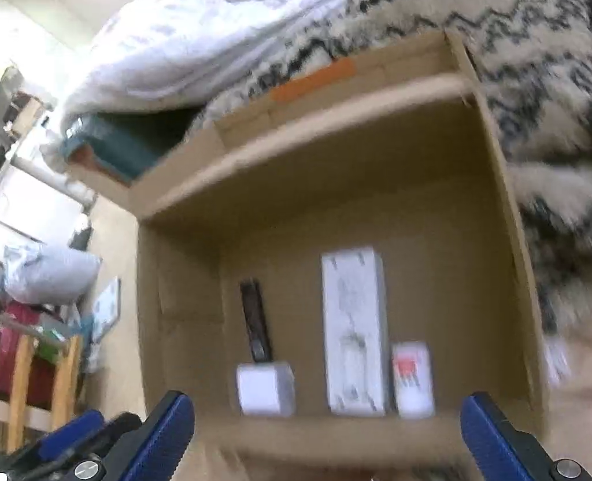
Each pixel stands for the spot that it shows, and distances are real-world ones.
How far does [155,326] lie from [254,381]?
0.098 metres

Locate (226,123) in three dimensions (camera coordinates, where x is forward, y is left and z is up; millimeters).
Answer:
(421, 87, 147)

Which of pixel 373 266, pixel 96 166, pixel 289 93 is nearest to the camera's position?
pixel 373 266

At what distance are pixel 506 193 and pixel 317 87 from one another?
270 millimetres

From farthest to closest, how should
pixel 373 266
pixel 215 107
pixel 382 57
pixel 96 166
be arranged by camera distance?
pixel 96 166 → pixel 215 107 → pixel 382 57 → pixel 373 266

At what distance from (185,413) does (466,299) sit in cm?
20.8

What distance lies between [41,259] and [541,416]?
208.0 centimetres

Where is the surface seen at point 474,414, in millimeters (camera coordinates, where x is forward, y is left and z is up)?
(88, -54, -51)

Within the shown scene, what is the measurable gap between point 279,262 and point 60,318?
7.090 ft

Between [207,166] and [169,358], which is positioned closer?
[169,358]

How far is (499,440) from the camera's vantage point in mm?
70

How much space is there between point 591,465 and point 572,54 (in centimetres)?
32.5

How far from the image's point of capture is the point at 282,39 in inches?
20.13

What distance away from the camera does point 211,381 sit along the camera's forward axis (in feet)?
1.043

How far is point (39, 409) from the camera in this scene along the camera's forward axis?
1202 millimetres

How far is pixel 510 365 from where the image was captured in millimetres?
202

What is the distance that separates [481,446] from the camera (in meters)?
0.079

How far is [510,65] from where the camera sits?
0.254 metres

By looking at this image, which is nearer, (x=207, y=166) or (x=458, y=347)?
(x=458, y=347)

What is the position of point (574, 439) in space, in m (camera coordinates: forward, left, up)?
(0.151, -0.181, -0.122)

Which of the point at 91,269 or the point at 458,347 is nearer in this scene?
the point at 458,347

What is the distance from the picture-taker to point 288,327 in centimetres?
31.0

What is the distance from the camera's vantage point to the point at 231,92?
0.500 meters
